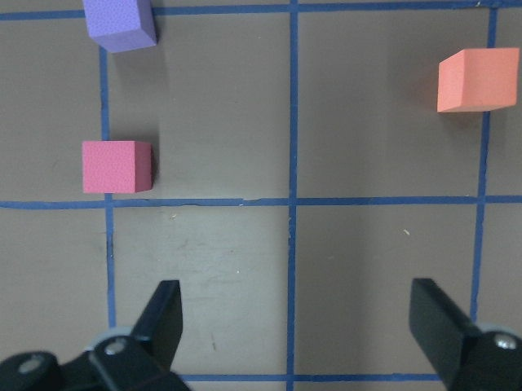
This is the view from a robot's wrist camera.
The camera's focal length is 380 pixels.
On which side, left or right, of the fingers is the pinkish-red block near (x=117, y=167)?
left

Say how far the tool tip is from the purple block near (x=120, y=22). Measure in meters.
0.380

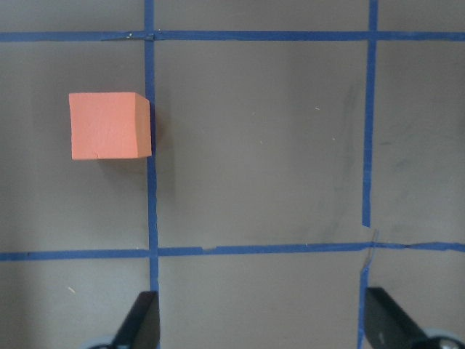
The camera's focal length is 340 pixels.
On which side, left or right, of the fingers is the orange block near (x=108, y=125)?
left

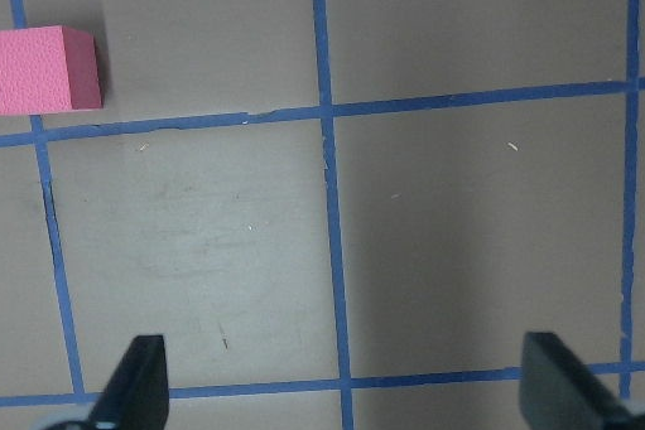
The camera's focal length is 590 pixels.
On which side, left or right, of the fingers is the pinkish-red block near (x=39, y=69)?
left

